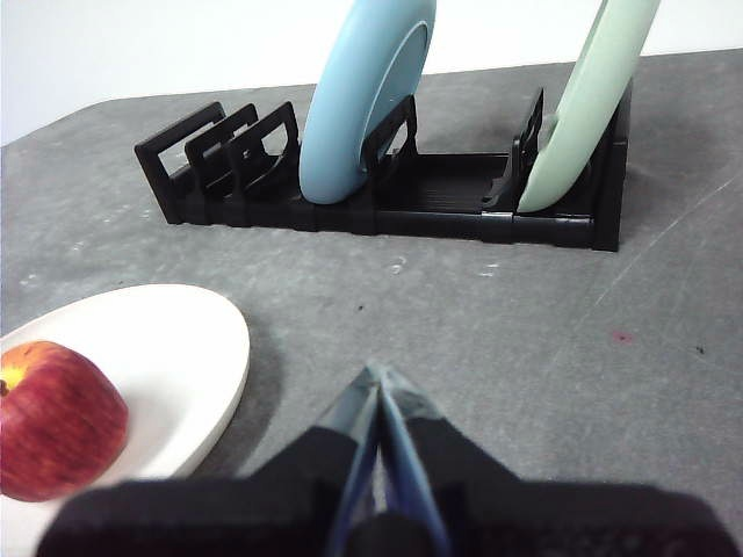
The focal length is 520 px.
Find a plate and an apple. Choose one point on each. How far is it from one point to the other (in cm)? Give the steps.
Plate: pixel (175, 349), depth ≈ 34.1 cm
Apple: pixel (57, 421), depth ≈ 23.5 cm
Gap in the image plane ≈ 2.1 cm
Depth gap = 34.1 - 23.5 = 10.6 cm
Total distance = sqrt(gap in the image plane^2 + depth gap^2) = sqrt(2.1^2 + 10.6^2) = 10.8 cm
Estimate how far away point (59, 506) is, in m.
0.257
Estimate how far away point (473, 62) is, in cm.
72.5
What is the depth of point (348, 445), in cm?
8.9
